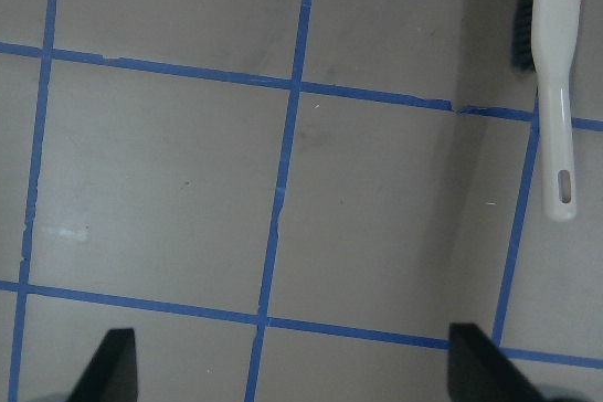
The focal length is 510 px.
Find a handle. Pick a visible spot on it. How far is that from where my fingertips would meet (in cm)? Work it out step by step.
Where the fingertips would meet: pixel (290, 341), depth ≈ 16.0 cm
Handle: pixel (554, 108), depth ≈ 44.2 cm
Ahead = object depth - fingertip depth = 44.2 - 16.0 = 28.2 cm
Right of the fingertips ≈ 24.9 cm
Down from the fingertips ≈ -9.5 cm
Distance = √(ahead² + right² + down²) = √(28.2² + 24.9² + (-9.5)²) = 38.8 cm
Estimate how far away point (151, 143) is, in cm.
50.7
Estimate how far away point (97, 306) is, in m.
0.521
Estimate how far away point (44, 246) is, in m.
0.516
